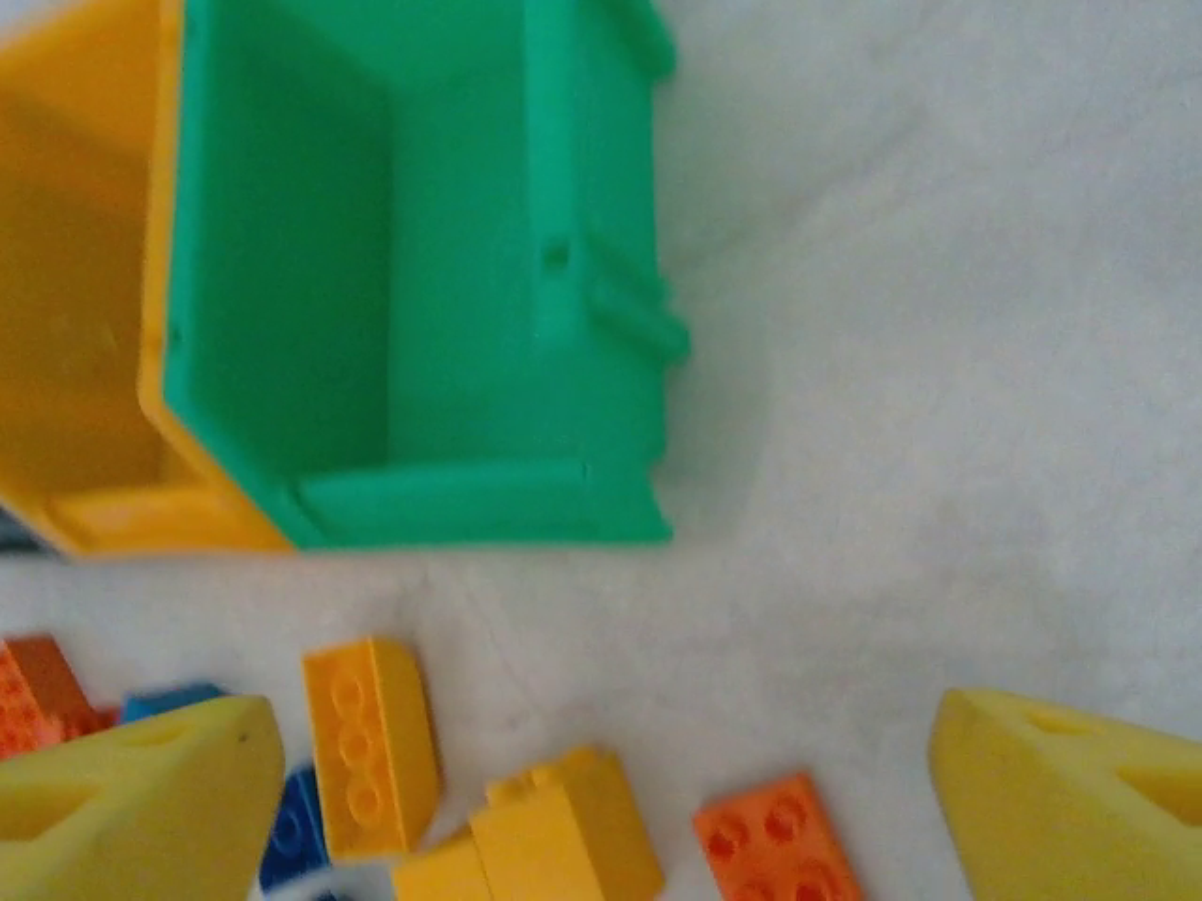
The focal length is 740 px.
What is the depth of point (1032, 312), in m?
0.17
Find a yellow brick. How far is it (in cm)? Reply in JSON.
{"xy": [372, 742], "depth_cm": 22.5}
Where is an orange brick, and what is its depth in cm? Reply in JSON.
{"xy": [770, 843], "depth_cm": 17.9}
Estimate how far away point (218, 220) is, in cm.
19.9
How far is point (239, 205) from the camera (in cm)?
20.6
